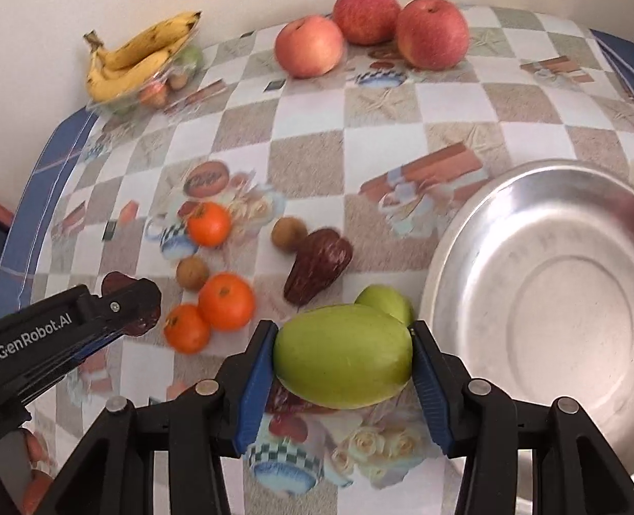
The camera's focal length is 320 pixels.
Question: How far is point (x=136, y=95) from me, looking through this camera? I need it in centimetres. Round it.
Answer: around 32 centimeters

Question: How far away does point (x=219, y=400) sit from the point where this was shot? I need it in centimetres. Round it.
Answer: around 8 centimeters

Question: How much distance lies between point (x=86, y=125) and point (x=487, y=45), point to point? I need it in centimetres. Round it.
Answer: around 66 centimeters

